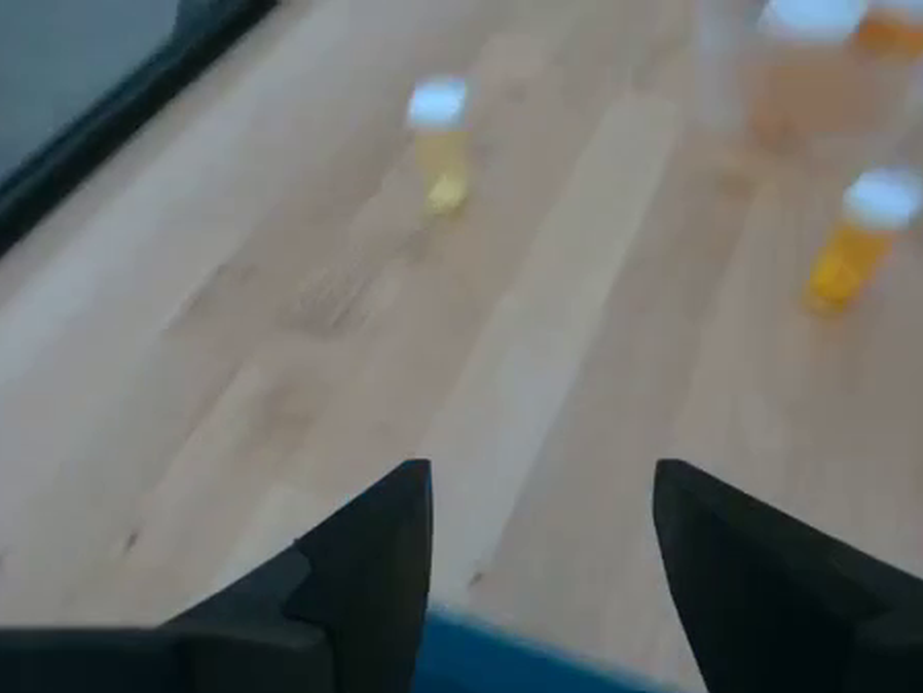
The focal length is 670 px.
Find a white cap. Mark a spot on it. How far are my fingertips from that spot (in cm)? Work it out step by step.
Where the fingertips would meet: pixel (548, 494), depth ~ 11.0 cm
White cap: pixel (436, 103), depth ~ 30.3 cm
Forward = object depth - fingertip depth = 30.3 - 11.0 = 19.3 cm
Right of the fingertips ~ -3.3 cm
Down from the fingertips ~ -14.4 cm
Straight-line distance = sqrt(forward**2 + right**2 + down**2) = sqrt(19.3**2 + (-3.3)**2 + (-14.4)**2) = 24.3 cm
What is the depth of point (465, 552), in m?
0.26
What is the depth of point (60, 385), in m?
0.30
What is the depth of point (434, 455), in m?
0.28
